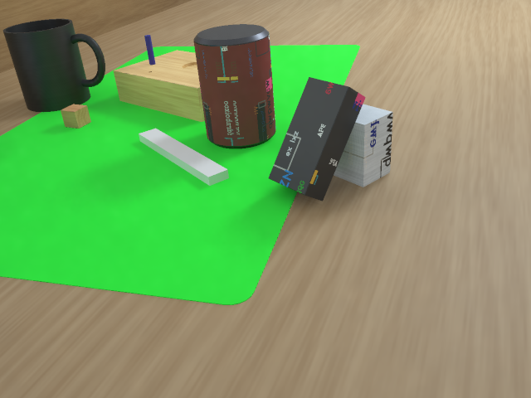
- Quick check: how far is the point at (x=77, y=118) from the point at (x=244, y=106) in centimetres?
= 22.6
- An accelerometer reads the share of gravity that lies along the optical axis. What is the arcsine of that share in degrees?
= 30
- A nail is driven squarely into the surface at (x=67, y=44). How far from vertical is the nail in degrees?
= 88
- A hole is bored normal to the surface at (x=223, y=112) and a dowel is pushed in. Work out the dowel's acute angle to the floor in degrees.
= 0
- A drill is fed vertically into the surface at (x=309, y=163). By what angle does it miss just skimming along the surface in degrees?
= 35
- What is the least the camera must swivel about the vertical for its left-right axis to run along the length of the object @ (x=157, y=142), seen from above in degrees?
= 53
